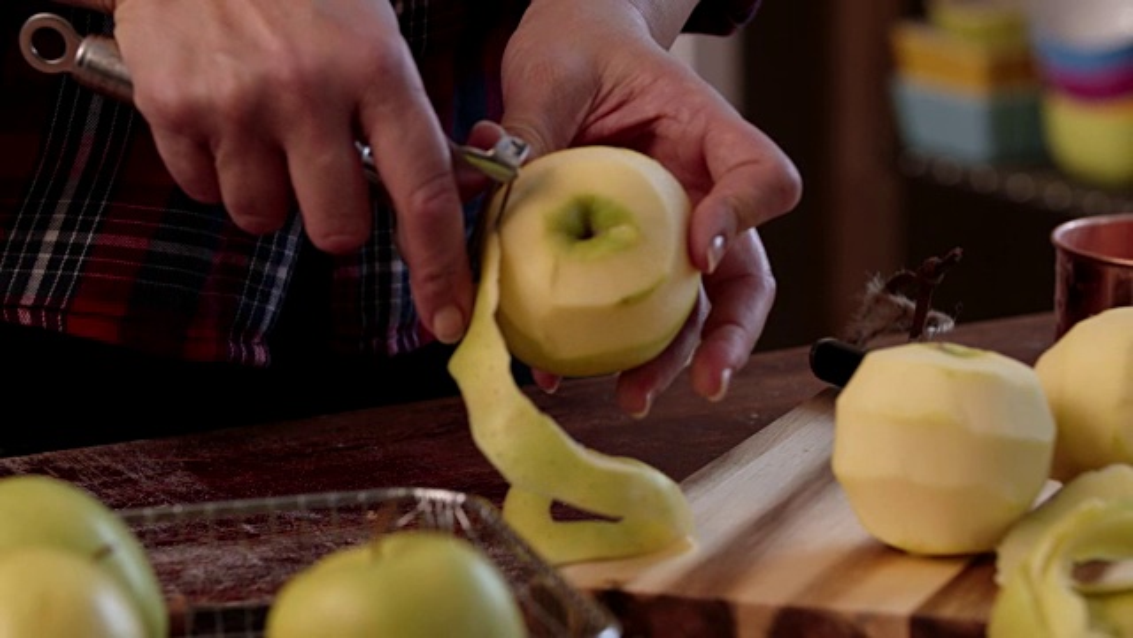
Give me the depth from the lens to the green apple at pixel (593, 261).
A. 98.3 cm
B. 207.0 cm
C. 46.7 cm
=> A.
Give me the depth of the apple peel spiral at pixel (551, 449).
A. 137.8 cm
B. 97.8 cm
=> B.
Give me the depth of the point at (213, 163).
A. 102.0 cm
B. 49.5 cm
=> A.
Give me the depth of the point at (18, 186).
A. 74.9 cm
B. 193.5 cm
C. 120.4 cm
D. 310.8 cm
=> C.
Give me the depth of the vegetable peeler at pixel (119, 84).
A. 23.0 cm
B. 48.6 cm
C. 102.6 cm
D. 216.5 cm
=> C.
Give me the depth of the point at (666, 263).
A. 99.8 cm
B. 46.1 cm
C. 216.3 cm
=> A.
